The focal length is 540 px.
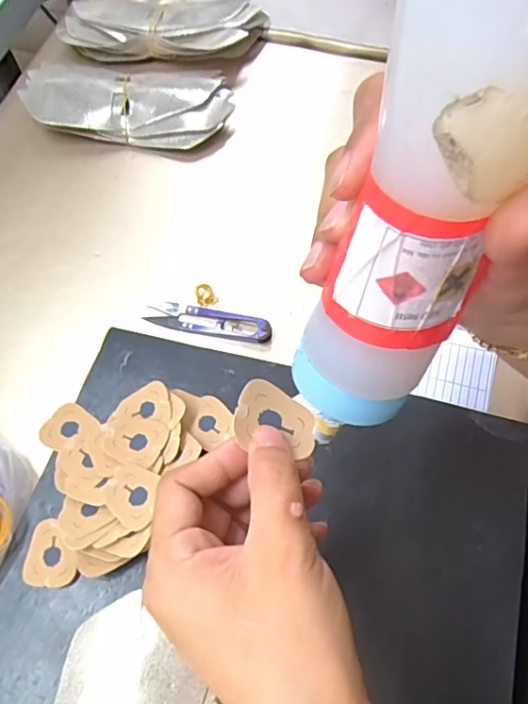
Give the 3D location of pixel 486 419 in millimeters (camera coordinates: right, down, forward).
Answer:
(150, 45, 365)

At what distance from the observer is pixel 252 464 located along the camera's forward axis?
0.213m

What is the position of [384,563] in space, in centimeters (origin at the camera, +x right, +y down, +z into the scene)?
(7.2, 12.7, 32.6)

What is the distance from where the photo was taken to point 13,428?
0.394 metres

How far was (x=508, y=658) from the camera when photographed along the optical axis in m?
0.309

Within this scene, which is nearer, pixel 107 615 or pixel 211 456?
pixel 211 456

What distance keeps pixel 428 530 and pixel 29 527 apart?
0.250 meters

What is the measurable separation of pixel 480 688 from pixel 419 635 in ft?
0.135

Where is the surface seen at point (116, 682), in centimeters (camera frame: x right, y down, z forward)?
(-7.6, 17.1, 28.1)

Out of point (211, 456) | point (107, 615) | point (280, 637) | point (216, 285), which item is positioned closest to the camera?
point (280, 637)

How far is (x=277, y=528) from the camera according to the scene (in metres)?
0.194

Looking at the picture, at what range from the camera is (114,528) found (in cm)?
31.8

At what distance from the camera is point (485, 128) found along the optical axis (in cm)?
11.0

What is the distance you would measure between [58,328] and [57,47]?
31.0 centimetres

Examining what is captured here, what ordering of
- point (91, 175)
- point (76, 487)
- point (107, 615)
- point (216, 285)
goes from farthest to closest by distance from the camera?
point (91, 175)
point (216, 285)
point (76, 487)
point (107, 615)

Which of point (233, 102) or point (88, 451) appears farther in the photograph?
point (233, 102)

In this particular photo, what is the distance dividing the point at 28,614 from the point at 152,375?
16.4 cm

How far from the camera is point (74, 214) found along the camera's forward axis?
47.4 centimetres

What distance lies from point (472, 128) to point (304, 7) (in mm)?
561

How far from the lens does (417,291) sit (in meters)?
0.149

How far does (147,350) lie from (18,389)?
0.104m

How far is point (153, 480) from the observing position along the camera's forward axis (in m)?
0.330

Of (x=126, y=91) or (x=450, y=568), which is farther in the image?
(x=126, y=91)
